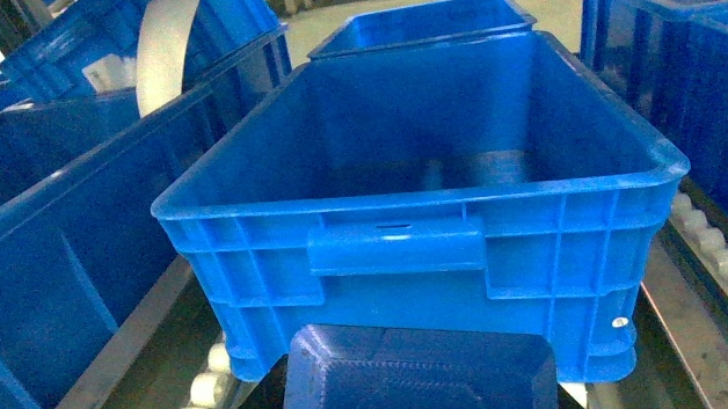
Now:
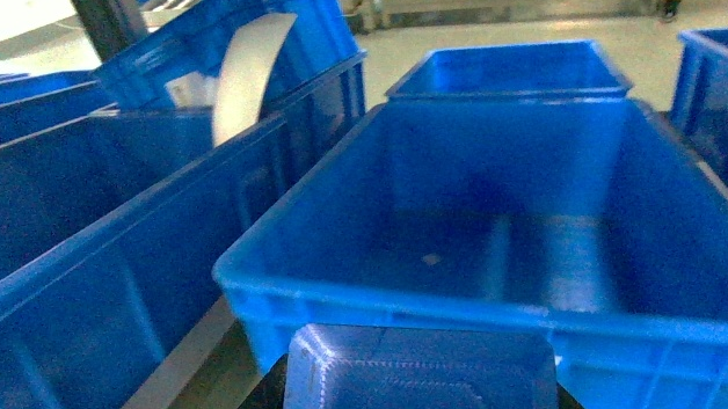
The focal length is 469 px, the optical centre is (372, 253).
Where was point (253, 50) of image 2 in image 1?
[167, 19]
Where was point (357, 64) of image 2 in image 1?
[280, 36]
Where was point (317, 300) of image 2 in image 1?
[251, 216]
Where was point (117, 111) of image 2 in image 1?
[32, 105]
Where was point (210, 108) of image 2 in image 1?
[132, 89]
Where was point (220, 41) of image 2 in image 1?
[133, 19]
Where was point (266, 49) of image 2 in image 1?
[180, 17]
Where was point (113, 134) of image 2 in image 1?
[30, 127]
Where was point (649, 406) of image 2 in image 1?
[560, 266]
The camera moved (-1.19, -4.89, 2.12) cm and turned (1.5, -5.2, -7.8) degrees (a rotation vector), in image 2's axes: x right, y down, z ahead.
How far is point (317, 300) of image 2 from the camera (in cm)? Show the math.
In image 1: (251, 216)
Lens distortion: small
Corrected for the turn = (251, 216) rotated by (-1.5, 5.2, 7.8) degrees = (301, 216)
Disparity in y = 216 - 300 = -84 px
Pixels from centre = 216 - 253 = -37 px
Depth = (focal length × move down - pixels from centre × move ahead) / disparity = (469 × (-4.89) - (-37) × 2.12) / (-84) = (-2293.41 - (-78.44)) / (-84) = -2214.97 / (-84) = 26.4 cm
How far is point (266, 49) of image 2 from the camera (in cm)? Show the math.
In image 1: (180, 17)
Lens distortion: small
Corrected for the turn = (180, 17) rotated by (-1.5, 5.2, 7.8) degrees = (261, 19)
Disparity in y = 19 - 49 = -30 px
Pixels from centre = 19 - 253 = -234 px
Depth = (focal length × move down - pixels from centre × move ahead) / disparity = (469 × (-4.89) - (-234) × 2.12) / (-30) = (-2293.41 - (-496.08)) / (-30) = -1797.33 / (-30) = 59.9 cm
